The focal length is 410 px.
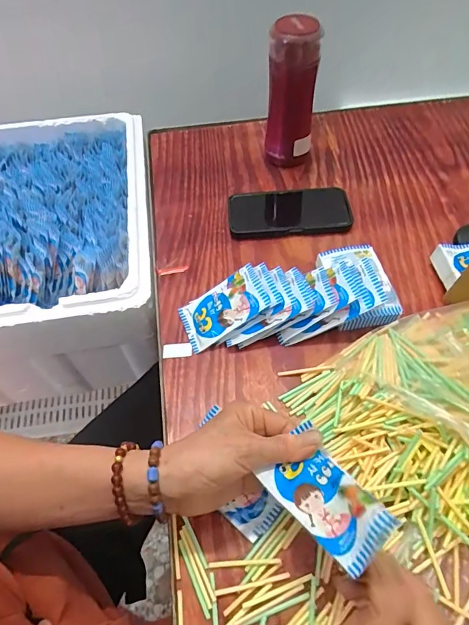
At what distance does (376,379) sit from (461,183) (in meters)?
0.385

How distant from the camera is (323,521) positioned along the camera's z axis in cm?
27.9

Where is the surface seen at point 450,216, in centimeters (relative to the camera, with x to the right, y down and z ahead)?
(30.1, -13.3, 57.5)

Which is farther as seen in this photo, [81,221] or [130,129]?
[130,129]

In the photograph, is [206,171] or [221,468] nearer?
[221,468]

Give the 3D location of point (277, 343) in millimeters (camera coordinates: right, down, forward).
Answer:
(49, 35, 469)

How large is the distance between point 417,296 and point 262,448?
0.300 meters

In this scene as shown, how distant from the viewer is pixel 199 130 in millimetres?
710

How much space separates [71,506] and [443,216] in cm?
56.6

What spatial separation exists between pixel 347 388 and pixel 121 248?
339 mm

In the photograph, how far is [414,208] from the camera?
1.927ft

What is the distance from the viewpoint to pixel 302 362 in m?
0.451

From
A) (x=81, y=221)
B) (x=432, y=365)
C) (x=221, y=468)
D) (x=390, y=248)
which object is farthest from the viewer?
(x=81, y=221)

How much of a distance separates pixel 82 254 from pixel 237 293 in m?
0.255

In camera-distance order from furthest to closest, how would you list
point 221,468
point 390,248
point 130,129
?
point 130,129 → point 390,248 → point 221,468

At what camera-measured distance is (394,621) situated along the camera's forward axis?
0.229 metres

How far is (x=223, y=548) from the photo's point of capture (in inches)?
13.99

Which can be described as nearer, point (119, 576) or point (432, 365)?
point (432, 365)

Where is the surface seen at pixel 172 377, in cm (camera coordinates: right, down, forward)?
(-6.7, 7.1, 45.0)

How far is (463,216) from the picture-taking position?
568 mm

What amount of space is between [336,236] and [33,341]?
41.9 cm

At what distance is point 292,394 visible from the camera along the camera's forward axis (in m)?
0.431

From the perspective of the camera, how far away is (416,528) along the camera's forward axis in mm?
348
